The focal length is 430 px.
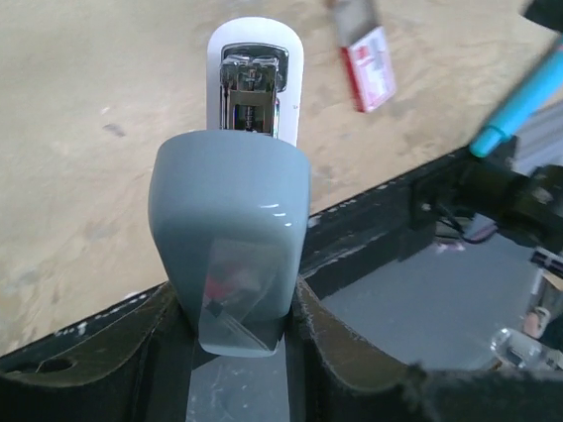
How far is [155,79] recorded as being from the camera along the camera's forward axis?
0.940 ft

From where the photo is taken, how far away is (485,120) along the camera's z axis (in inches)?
21.16

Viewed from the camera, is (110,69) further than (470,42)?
No

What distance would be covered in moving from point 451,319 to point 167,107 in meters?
0.612

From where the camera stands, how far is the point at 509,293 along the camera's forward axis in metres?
0.829

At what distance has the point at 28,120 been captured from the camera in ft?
0.829

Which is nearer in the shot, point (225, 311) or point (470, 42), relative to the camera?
point (225, 311)

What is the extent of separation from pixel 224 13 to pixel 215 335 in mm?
252

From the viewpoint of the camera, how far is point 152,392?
0.085 m

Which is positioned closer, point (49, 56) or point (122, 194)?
point (49, 56)

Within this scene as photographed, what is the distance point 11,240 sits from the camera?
0.276m

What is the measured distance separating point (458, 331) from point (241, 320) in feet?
2.484

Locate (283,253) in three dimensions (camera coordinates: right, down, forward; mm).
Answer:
(0, 7, 75)

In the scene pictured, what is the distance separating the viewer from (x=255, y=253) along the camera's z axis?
7.4 cm

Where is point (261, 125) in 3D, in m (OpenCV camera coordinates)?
(-0.006, -0.023, 0.115)

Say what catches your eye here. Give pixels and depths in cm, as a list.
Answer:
- pale blue bar (229, 214): 6.7 cm

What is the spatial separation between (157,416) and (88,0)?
9.67 inches

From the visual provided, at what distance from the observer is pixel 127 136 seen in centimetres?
29.2
